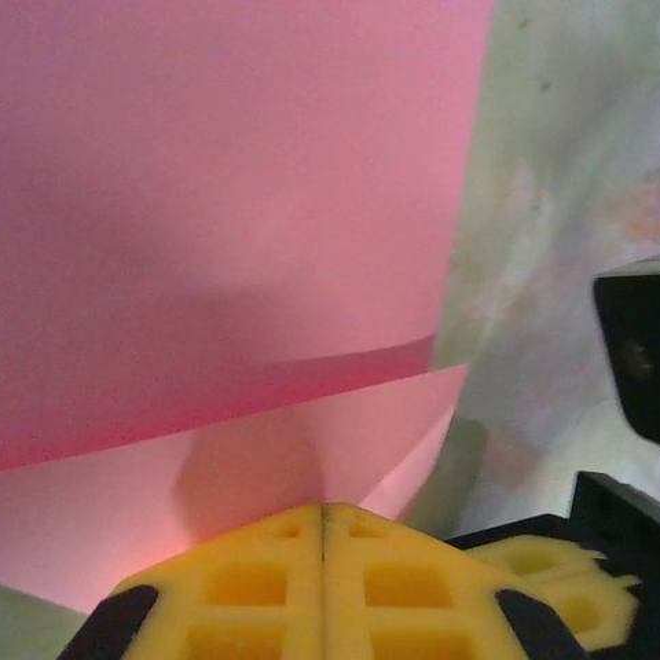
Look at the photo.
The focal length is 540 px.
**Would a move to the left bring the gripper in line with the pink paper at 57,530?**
Yes.

